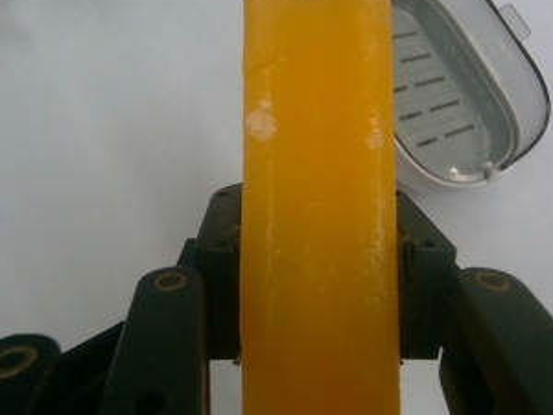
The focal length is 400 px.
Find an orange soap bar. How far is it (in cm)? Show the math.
Pixel: (317, 222)
Endpoints: (244, 196), (393, 196)
Apparent span = 393 - 244 = 149 px
Actual span ~ 2.9 cm
Depth = focal length * actual span / apparent span = 400 * 2.9 / 149 = 7.8 cm
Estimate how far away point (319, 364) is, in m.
0.072
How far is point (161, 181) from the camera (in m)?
0.232
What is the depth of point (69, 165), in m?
0.230
